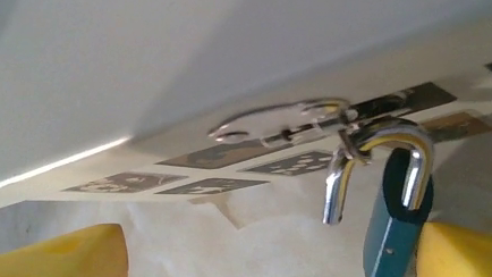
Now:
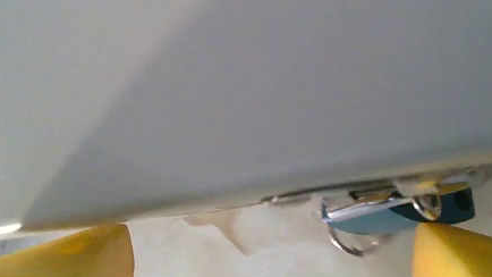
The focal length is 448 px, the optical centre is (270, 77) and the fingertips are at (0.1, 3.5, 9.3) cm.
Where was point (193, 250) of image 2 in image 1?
[193, 226]
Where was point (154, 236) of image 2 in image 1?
[159, 216]
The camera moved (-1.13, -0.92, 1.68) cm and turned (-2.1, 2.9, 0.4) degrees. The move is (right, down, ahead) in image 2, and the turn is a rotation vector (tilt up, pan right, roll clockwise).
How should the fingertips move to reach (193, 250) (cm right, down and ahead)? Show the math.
Match in image 1: (193, 226)
Lens distortion: small
Without the rotation = (193, 226) rotated by (2.1, -2.9, -0.4) degrees = (171, 210)
Shift in y = 210 - 250 = -40 px
Pixels from centre = 210 - 77 = 133 px
Depth = (focal length · move down - pixels from centre · move ahead) / shift = (448 · (-0.92) - 133 · 1.68) / (-40) = (-412.16 - 223.44) / (-40) = -635.6 / (-40) = 15.9 cm
Right of the camera = (x - centre x) · depth / focal length = (193 - 270) · 15.9 / 448 = -2.7 cm
Down from the camera = (y - centre y) · depth / focal length = (250 - 77) · 15.9 / 448 = 6.1 cm
From the fingertips = (right, down, depth) - fingertips = (-2.7, 6.1, 15.9) - (0.1, 3.5, 9.3) = (-2.8, 2.6, 6.6) cm
Would the fingertips close on that exact spot? no
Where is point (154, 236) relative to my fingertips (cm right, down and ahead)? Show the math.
Match in image 1: (159, 216)
Lens distortion: small
Without the rotation = (159, 216) rotated by (2.1, -2.9, -0.4) degrees = (137, 201)
Shift in y = 201 - 236 = -35 px
Pixels from centre = 201 - 77 = 124 px
Depth = (focal length · move down - pixels from centre · move ahead) / shift = (448 · (-0.92) - 124 · 1.68) / (-35) = (-412.16 - 208.32) / (-35) = -620.48 / (-35) = 17.7 cm
Right of the camera = (x - centre x) · depth / focal length = (154 - 270) · 17.7 / 448 = -4.6 cm
Down from the camera = (y - centre y) · depth / focal length = (236 - 77) · 17.7 / 448 = 6.3 cm
From the fingertips = (right, down, depth) - fingertips = (-4.6, 6.3, 17.7) - (0.1, 3.5, 9.3) = (-4.7, 2.8, 8.4) cm
Would the fingertips close on that exact spot? no
